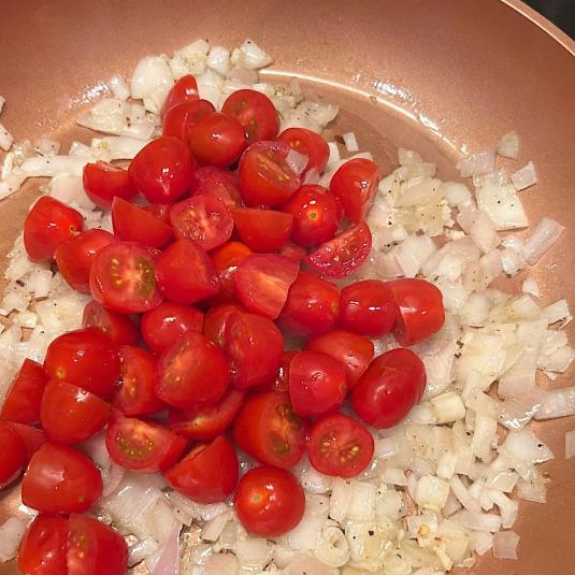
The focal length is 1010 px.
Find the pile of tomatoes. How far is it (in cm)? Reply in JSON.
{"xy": [204, 339], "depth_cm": 30.4}
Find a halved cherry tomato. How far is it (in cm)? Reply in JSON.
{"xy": [94, 561], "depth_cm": 29.5}
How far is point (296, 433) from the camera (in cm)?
31.4
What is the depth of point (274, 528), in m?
0.31
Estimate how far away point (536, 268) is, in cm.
36.7
